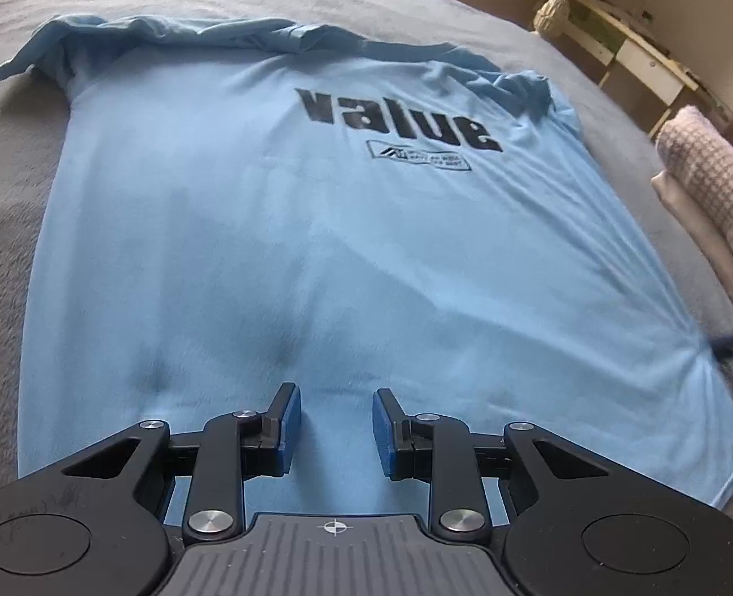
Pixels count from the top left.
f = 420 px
Operator: distance the spot at pixel (657, 119) and the spot at pixel (271, 132)
(in centimeters)
Robot: 142
Operator: What's the camera depth reading for the spot at pixel (238, 446), in centimeters?
Robot: 8
Operator: When you look at this picture and think about how far things are from the camera, which would you say is nearer, the spot at pixel (339, 168) or the spot at pixel (657, 119)?
Robot: spot at pixel (339, 168)
Operator: Report the depth value at the spot at pixel (13, 432). (in centimeters)
Robot: 11
Operator: Checking: how far is the spot at pixel (271, 132) from my camera right now, in centimeters?
Robot: 25
Operator: The spot at pixel (670, 96) is how far from the camera, in centimeters?
Robot: 97
